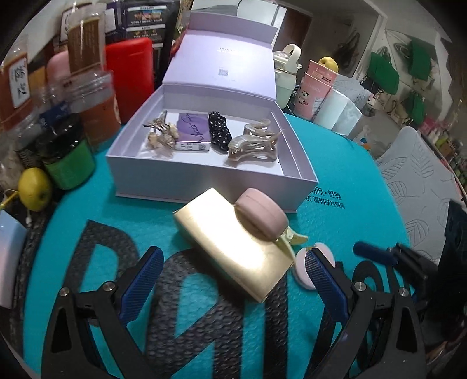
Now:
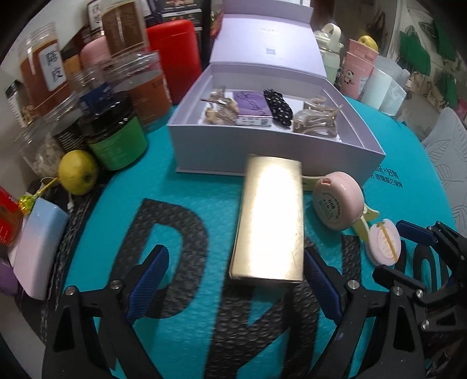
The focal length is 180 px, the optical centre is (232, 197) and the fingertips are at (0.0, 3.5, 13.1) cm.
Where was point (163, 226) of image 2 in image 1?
[103, 247]
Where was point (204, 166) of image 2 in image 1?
[139, 192]
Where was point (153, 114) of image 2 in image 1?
[103, 135]
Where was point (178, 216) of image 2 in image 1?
[115, 238]
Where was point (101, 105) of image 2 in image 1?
[58, 123]
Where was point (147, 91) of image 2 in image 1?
[98, 113]
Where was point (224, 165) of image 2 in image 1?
[155, 193]
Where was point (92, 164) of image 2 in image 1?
[47, 183]
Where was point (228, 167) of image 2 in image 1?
[159, 193]
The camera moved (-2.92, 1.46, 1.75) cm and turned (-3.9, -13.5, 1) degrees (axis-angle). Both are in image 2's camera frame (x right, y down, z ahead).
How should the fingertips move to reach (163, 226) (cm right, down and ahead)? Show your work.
Same point in image 1: (103, 247)
Lens distortion: too large to triangulate
Depth: about 15.2 cm
Right of the camera: about -6.2 cm
Down from the camera: about 2.7 cm
Offset = (right, down, depth) - fingertips = (-6.2, 2.7, 15.2) - (0.0, 3.5, 13.1) = (-6.2, -0.8, 2.1) cm
Between the fingers? no
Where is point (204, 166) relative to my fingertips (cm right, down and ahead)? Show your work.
Same point in image 1: (139, 192)
Lens distortion: too large to triangulate
Depth: about 17.6 cm
Right of the camera = (x - centre x) * depth / focal length = (204 - 232) * 17.6 / 180 = -2.7 cm
Down from the camera = (y - centre y) * depth / focal length = (166 - 197) * 17.6 / 180 = -3.0 cm
Offset = (right, down, depth) - fingertips = (-2.7, -3.0, 17.6) - (0.0, 3.5, 13.1) = (-2.7, -6.5, 4.5) cm
Between the fingers? no
